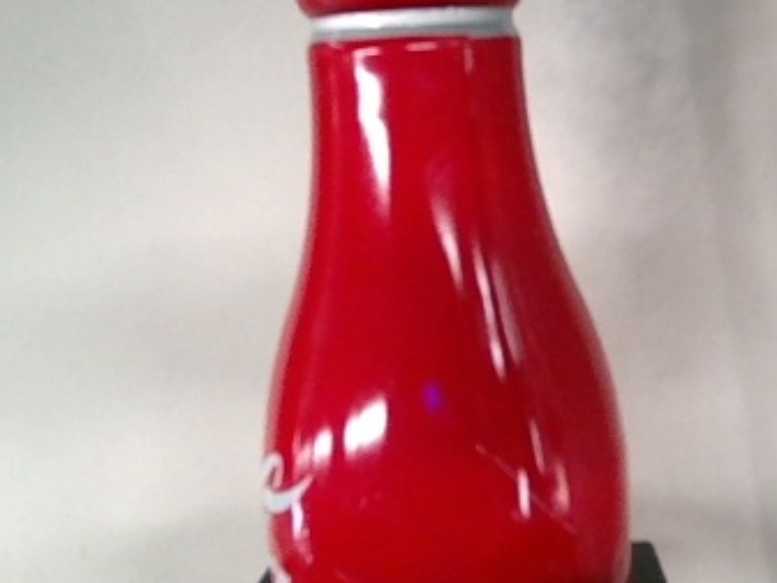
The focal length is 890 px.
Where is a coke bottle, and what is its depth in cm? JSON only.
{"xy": [435, 394], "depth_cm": 10.7}
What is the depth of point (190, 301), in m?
0.197
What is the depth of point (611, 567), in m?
0.117
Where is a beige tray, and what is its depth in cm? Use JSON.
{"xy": [19, 183], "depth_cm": 20.1}
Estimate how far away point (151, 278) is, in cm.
19.8
